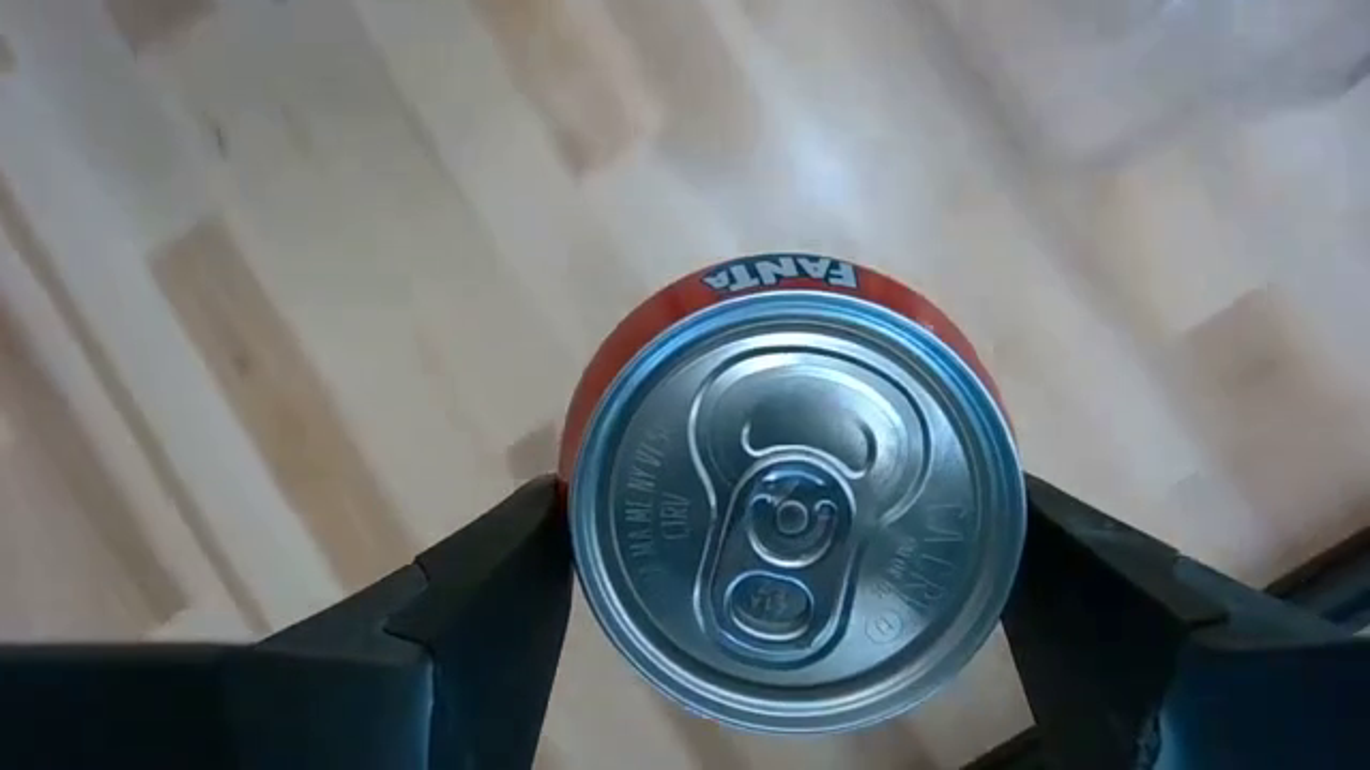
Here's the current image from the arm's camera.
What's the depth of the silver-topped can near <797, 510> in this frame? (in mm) 83 mm
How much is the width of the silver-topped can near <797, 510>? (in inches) 2.1 in
